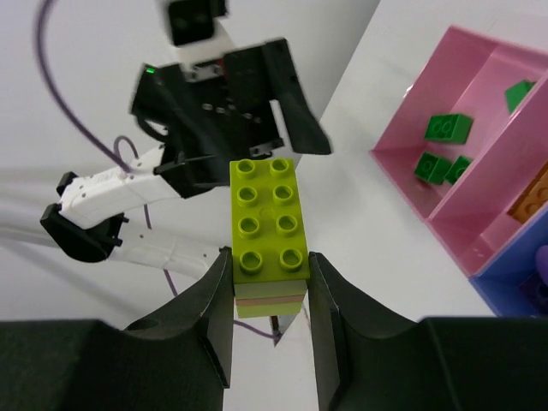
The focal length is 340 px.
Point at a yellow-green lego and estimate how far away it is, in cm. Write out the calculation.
Location: (269, 240)
Opposite edges: (232, 229), (303, 226)
Size in the image = √((303 − 232)² + (229 − 226)²) = 71 px
Physical size ≈ 3.0 cm
Depth = focal length × physical size ÷ size in the image = 340 × 3.0 ÷ 71 = 14.4 cm
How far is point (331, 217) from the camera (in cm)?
63.7
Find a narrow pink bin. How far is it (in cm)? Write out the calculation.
Location: (471, 68)
Opposite edges: (404, 100), (531, 179)
Size in the image = √((531 − 404)² + (179 − 100)²) = 150 px
Physical size ≈ 16.6 cm
Depth = focal length × physical size ÷ size in the image = 340 × 16.6 ÷ 150 = 37.6 cm
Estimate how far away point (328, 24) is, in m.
0.760
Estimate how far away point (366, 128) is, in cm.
60.7
